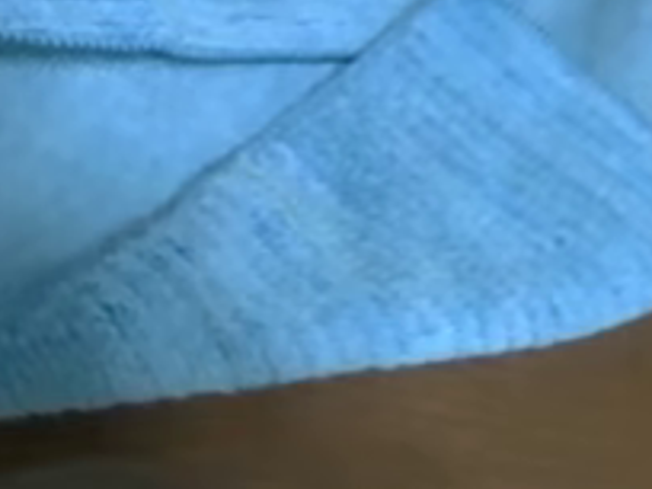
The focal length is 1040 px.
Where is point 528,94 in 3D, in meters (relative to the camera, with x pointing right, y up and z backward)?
(0.063, 0.047, -0.317)

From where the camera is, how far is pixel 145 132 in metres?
0.263

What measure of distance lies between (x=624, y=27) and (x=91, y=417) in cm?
23.9

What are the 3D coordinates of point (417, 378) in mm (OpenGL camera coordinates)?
(24, -35, -270)

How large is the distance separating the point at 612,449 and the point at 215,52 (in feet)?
0.507

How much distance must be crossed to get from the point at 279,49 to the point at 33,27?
68 millimetres

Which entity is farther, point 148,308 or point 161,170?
point 161,170

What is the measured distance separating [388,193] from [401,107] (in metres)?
0.032

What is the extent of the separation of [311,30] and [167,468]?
0.437ft

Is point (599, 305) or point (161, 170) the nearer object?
point (161, 170)

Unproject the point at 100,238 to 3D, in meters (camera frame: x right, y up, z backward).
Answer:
(-0.049, 0.001, -0.246)

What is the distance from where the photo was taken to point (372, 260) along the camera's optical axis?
26.3cm

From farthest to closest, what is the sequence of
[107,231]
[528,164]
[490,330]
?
[528,164], [490,330], [107,231]

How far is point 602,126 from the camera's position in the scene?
31.9 cm

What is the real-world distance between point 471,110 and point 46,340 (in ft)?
0.478

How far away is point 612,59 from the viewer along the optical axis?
1.175ft

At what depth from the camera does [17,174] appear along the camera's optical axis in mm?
244

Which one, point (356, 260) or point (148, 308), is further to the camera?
point (356, 260)

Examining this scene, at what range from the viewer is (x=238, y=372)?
23.7 centimetres

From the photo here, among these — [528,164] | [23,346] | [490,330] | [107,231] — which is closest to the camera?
[23,346]

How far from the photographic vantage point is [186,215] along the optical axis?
0.243 m

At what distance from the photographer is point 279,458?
9.51 inches

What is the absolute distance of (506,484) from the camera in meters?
0.267
